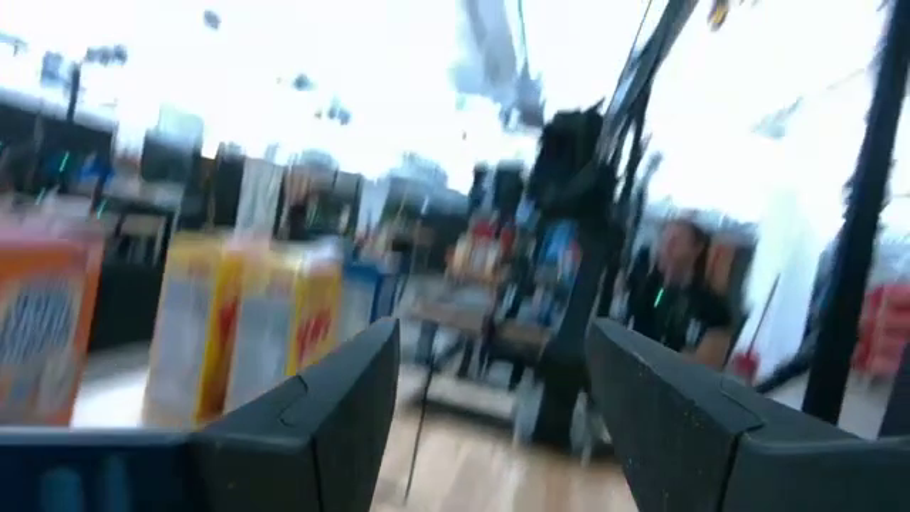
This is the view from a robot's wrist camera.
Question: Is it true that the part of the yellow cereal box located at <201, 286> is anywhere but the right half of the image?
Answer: Yes

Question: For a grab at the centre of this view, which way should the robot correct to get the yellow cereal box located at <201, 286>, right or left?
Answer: Left

